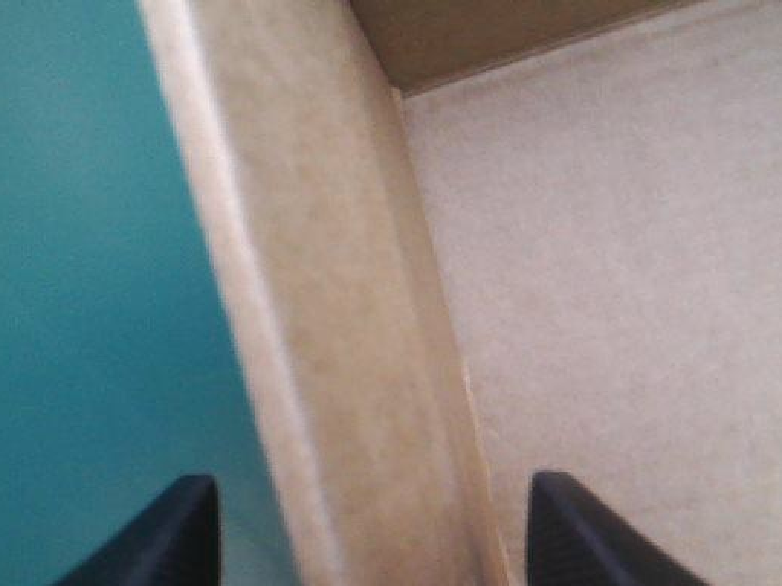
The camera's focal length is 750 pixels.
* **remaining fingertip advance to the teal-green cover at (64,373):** 2.8 inches
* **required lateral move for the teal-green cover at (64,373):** left
